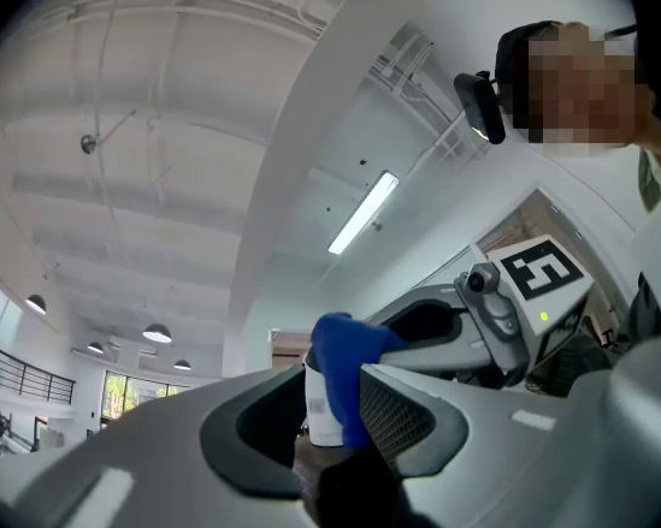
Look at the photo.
Prompt: Work out how far the strip light near (365, 211) is from the camera's viewpoint. Answer in metres. Digits only.
Response: 1.94

Prompt: Tell which is farther away: the spot at (283, 295) or the spot at (248, 123).
Response: spot at (283, 295)

Prompt: Measure how far the strip light near (365, 211) and the spot at (322, 300) are from each other. Answer in metres. Digits only.
Response: 2.00

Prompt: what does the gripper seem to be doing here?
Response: It seems to be handling a blue cloth-like item together with a white object, though the exact goal isn't clear.

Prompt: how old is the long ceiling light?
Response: Can't tell the light's age from a photo.

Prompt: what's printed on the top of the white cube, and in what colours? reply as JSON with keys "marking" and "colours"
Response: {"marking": "square fiducial-style marker", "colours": ["black", "white"]}

